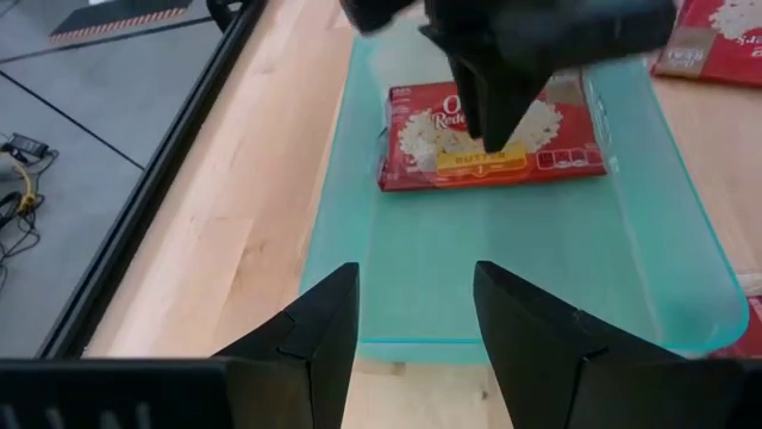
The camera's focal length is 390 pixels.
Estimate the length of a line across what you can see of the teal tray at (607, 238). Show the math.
Real size ≈ 26.2 cm
Edge pixels: (325, 180), (716, 241)
Size in the image = √((716 - 325)² + (241 - 180)²) = 396 px
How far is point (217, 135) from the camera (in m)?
0.401
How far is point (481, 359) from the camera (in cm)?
21.5
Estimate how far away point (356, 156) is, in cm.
32.6
